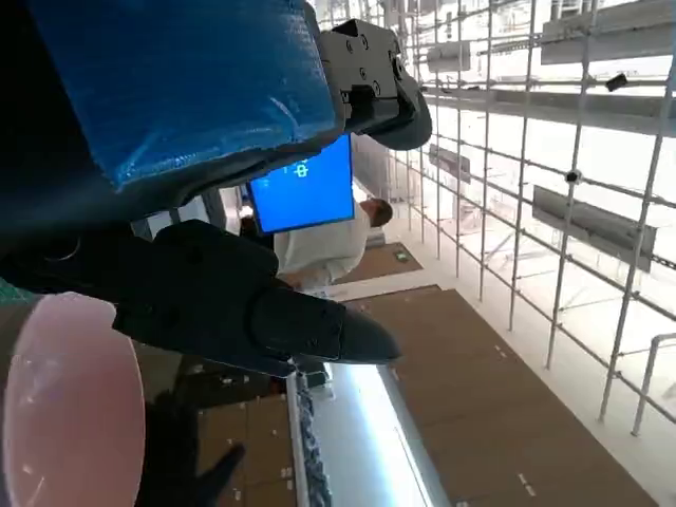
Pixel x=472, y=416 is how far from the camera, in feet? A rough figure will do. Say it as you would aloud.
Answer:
eight feet
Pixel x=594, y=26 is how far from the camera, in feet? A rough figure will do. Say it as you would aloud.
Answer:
eight feet
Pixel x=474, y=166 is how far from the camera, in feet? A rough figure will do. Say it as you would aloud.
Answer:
thirteen feet
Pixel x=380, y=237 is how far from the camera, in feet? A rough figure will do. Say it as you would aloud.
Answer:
seventeen feet
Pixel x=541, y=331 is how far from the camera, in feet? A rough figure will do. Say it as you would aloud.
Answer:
eleven feet
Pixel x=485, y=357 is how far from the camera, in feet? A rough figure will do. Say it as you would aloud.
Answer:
ten feet
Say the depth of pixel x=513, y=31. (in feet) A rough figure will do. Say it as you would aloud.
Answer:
ten feet
